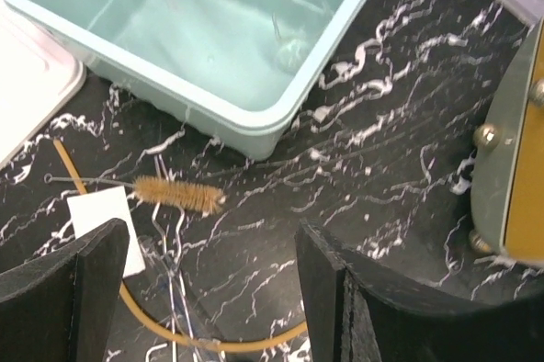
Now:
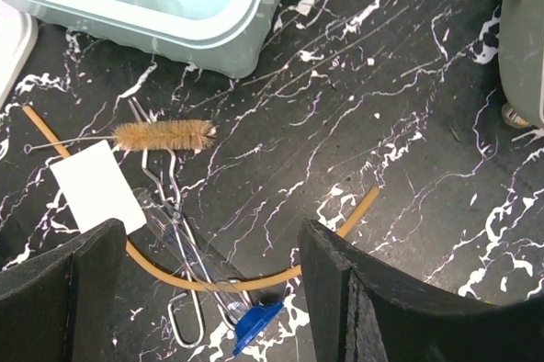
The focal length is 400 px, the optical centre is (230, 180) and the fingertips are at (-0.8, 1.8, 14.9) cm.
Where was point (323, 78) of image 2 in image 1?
[326, 176]
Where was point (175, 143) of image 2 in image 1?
[188, 203]
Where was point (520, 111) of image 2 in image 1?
[484, 237]
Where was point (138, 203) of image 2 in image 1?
[140, 250]
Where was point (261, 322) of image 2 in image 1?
out of view
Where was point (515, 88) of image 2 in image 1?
[482, 218]
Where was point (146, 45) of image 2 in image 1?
[180, 113]
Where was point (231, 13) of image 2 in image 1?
[274, 111]
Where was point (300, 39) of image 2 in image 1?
[312, 139]
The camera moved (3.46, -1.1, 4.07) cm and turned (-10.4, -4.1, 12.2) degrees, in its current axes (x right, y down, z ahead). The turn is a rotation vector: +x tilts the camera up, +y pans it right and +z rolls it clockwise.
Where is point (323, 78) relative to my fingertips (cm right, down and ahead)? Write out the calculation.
Match in image 1: (326, 176)
Lens distortion: small
Without the rotation = (326, 176) rotated by (10.4, 4.1, -12.2) degrees = (348, 78)
Disparity in x = 348 - 323 = 25 px
Pixels from centre = 348 - 230 = 118 px
Depth = (focal length * move right - pixels from centre * move ahead) / disparity = (400 * 3.46 - 118 * 4.07) / 25 = (1384 - 480.26) / 25 = 903.74 / 25 = 36.1 cm
Right of the camera = (x - centre x) * depth / focal length = (323 - 230) * 36.1 / 400 = 8.4 cm
Down from the camera = (y - centre y) * depth / focal length = (78 - 180) * 36.1 / 400 = -9.2 cm
Offset = (right, down, depth) - fingertips = (8.4, -9.2, 36.1) - (-0.8, 1.8, 14.9) = (9.2, -11.0, 21.2) cm
Would the fingertips close on that exact spot? no
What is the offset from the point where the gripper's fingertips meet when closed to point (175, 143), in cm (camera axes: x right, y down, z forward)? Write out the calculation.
Match in image 1: (188, 203)
Lens distortion: small
Without the rotation = (188, 203) rotated by (10.4, 4.1, -12.2) degrees = (215, 136)
Disparity in x = 215 - 175 = 40 px
Pixels from centre = 215 - 230 = -15 px
Depth = (focal length * move right - pixels from centre * move ahead) / disparity = (400 * 3.46 - (-15) * 4.07) / 40 = (1384 - (-61.05)) / 40 = 1445.05 / 40 = 36.1 cm
Right of the camera = (x - centre x) * depth / focal length = (175 - 230) * 36.1 / 400 = -5.0 cm
Down from the camera = (y - centre y) * depth / focal length = (143 - 180) * 36.1 / 400 = -3.3 cm
Offset = (right, down, depth) - fingertips = (-5.0, -3.3, 36.1) - (-0.8, 1.8, 14.9) = (-4.2, -5.1, 21.2) cm
Would the fingertips close on that exact spot? no
